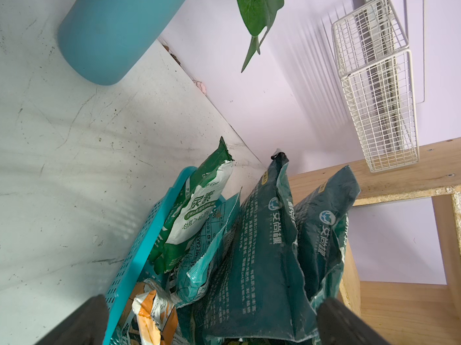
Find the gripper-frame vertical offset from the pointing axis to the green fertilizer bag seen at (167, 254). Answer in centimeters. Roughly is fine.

Down by 14 centimeters

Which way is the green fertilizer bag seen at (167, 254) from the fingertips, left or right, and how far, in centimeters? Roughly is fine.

Left by 7 centimeters

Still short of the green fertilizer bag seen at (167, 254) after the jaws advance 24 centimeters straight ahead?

Nope

